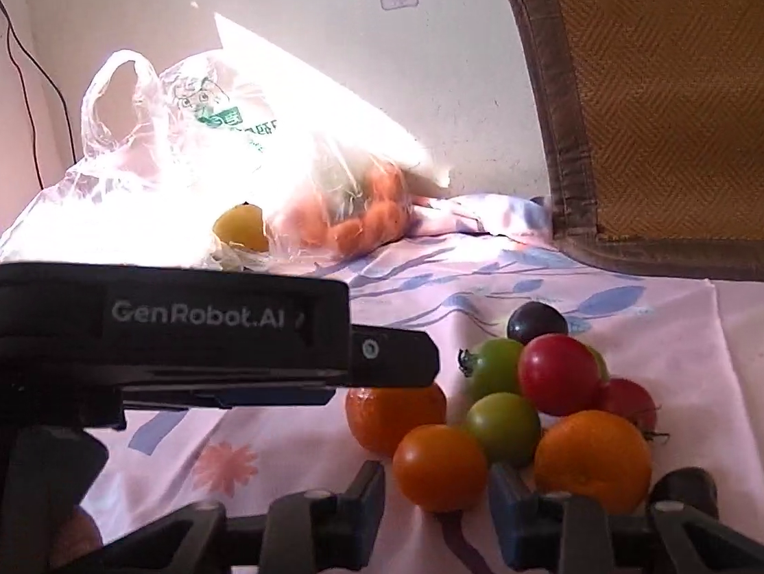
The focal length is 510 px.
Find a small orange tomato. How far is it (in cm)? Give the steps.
Position in the image: (440, 468)
Edges: (439, 425), (439, 513)
Size in the image = 513 - 425 = 88 px
True size ~ 3.0 cm
Depth = focal length * true size / size in the image = 510 * 3.0 / 88 = 17.4 cm
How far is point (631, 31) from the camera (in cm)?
30.9
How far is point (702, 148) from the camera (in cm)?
33.5
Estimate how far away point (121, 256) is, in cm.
40.1
